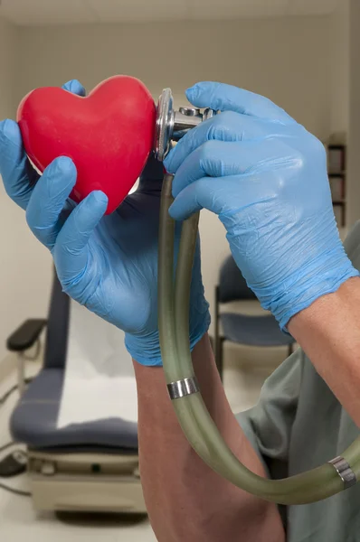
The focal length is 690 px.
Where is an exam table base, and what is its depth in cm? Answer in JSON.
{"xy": [85, 482], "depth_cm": 330.6}
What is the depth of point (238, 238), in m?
1.629
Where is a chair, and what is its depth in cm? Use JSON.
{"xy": [71, 447], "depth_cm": 325.8}
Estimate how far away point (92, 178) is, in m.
1.670
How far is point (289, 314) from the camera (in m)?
1.589
